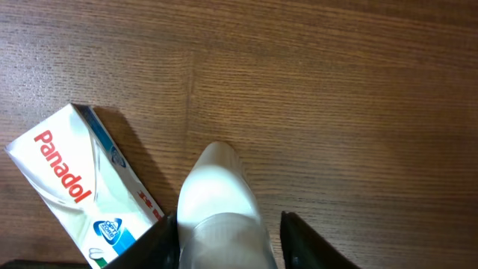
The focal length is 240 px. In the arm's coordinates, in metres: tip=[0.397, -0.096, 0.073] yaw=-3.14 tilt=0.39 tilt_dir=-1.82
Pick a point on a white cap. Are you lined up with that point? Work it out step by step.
White cap: at (220, 202)
Where the gripper would land: (236, 222)
Error right in the image ≈ -0.007 m
Error up in the image ≈ 0.012 m
Image right, in the arm's axes = (cos(yaw), sin(yaw)) = (cos(-3.14), sin(-3.14)) = (-1.000, -0.002)
Image up, in the arm's axes = (-sin(yaw), cos(yaw)) = (0.002, -1.000)
Move = error right · image right + error up · image up = -0.007 · (-1.000, -0.002) + 0.012 · (0.002, -1.000) = (0.007, -0.012) m
Goal = tip + move = (0.397, -0.096) + (0.007, -0.012) = (0.404, -0.108) m
Length of the move = √(0.007² + (-0.012)²) = 0.014 m
Lined up (within 0.02 m)? 0.014 < 0.02, so yes
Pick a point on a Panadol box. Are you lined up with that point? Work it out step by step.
Panadol box: at (75, 187)
Where the gripper would land: (236, 222)
Error right in the image ≈ -0.091 m
Error up in the image ≈ -0.001 m
Image right, in the arm's axes = (cos(yaw), sin(yaw)) = (cos(-3.14), sin(-3.14)) = (-1.000, -0.002)
Image up, in the arm's axes = (-sin(yaw), cos(yaw)) = (0.002, -1.000)
Move = error right · image right + error up · image up = -0.091 · (-1.000, -0.002) + (-0.001) · (0.002, -1.000) = (0.091, 0.001) m
Goal = tip + move = (0.397, -0.096) + (0.091, 0.001) = (0.488, -0.095) m
Length of the move = √(0.091² + 0.001²) = 0.091 m
Lined up (within 0.02 m)? 0.091 ≥ 0.02, so no
